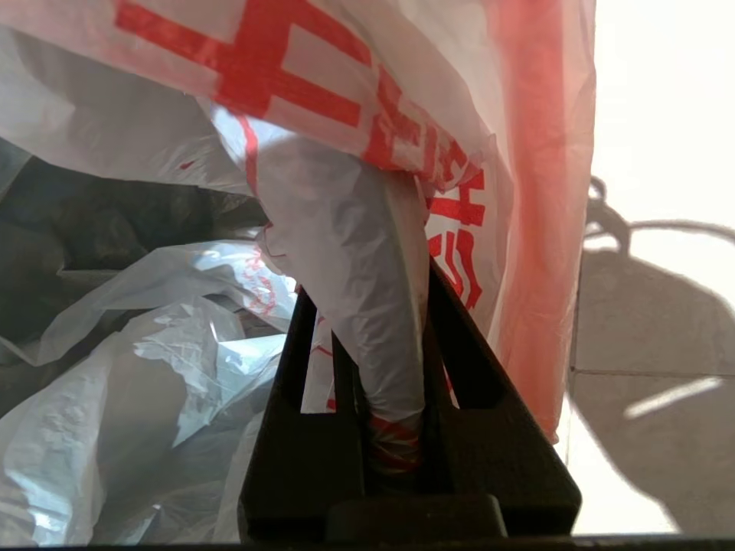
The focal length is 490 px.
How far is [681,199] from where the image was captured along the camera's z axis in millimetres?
280

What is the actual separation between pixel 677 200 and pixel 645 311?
0.067m

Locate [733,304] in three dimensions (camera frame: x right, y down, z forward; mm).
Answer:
(207, 16, 292)

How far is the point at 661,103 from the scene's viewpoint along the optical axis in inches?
10.47

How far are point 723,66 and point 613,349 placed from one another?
0.162 m

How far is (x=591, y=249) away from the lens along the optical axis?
0.993 ft

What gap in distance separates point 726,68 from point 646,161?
0.177 ft

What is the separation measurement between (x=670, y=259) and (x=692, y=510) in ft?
0.541

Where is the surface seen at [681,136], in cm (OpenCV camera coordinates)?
(16.5, -7.3, 26.9)

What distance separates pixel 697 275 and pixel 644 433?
10.3 cm

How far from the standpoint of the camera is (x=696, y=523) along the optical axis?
1.056 ft

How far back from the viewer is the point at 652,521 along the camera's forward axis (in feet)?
1.067

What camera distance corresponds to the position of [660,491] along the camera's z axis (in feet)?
1.070

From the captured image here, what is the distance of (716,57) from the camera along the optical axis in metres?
0.255

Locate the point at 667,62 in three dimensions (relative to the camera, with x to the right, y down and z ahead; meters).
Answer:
(0.152, -0.108, 0.259)

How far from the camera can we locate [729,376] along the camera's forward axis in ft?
0.981

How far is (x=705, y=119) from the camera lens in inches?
10.42

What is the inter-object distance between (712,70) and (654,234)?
87mm
